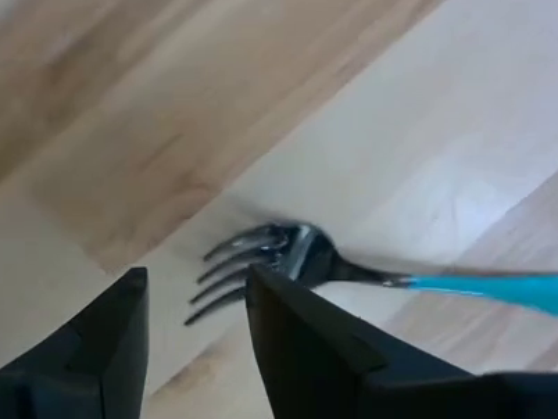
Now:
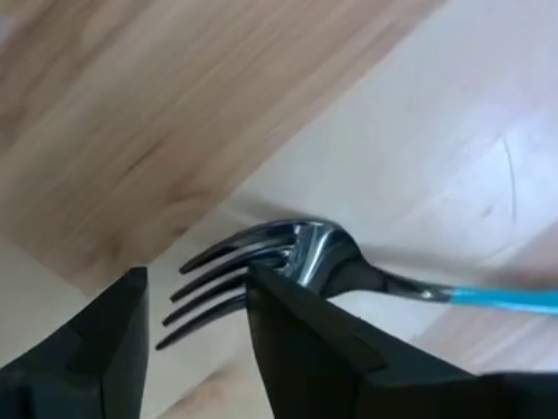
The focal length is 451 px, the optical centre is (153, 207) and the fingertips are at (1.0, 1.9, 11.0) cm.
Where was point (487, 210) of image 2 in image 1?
[434, 215]
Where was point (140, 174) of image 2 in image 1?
[157, 165]
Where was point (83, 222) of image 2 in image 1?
[109, 204]
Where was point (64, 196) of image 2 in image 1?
[95, 180]
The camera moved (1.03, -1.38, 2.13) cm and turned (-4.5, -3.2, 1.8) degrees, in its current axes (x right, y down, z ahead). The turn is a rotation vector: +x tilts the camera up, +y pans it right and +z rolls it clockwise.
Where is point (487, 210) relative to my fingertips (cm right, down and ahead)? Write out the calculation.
In image 1: (434, 215)
Lens distortion: small
With the camera's turn undone = (434, 215) rotated by (4.5, 3.2, -1.8) degrees = (471, 170)
Shift in y = 170 - 210 = -40 px
Pixels from centre = 170 - 207 = -37 px
Depth = (focal length * move down - pixels from centre * move ahead) / shift = (451 * (-1.38) - (-37) * 2.13) / (-40) = (-622.38 - (-78.81)) / (-40) = -543.57 / (-40) = 13.6 cm
Right of the camera = (x - centre x) * depth / focal length = (487 - 153) * 13.6 / 451 = 10.1 cm
Down from the camera = (y - centre y) * depth / focal length = (210 - 207) * 13.6 / 451 = 0.1 cm
From the fingertips = (right, down, depth) - fingertips = (10.1, 0.1, 13.6) - (1.0, 1.9, 11.0) = (9.1, -1.8, 2.6) cm
If I closed now, would that point be between the fingertips? no
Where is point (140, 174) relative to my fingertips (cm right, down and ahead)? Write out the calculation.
In image 1: (157, 165)
Lens distortion: small
With the camera's turn undone = (157, 165) rotated by (4.5, 3.2, -1.8) degrees = (181, 128)
Shift in y = 128 - 174 = -46 px
Pixels from centre = 128 - 207 = -79 px
Depth = (focal length * move down - pixels from centre * move ahead) / shift = (451 * (-1.38) - (-79) * 2.13) / (-46) = (-622.38 - (-168.27)) / (-46) = -454.11 / (-46) = 9.9 cm
Right of the camera = (x - centre x) * depth / focal length = (140 - 153) * 9.9 / 451 = -0.3 cm
Down from the camera = (y - centre y) * depth / focal length = (174 - 207) * 9.9 / 451 = -0.7 cm
From the fingertips = (right, down, depth) - fingertips = (-0.3, -0.7, 9.9) - (1.0, 1.9, 11.0) = (-1.3, -2.6, -1.1) cm
If I closed now, would that point be between the fingertips? no
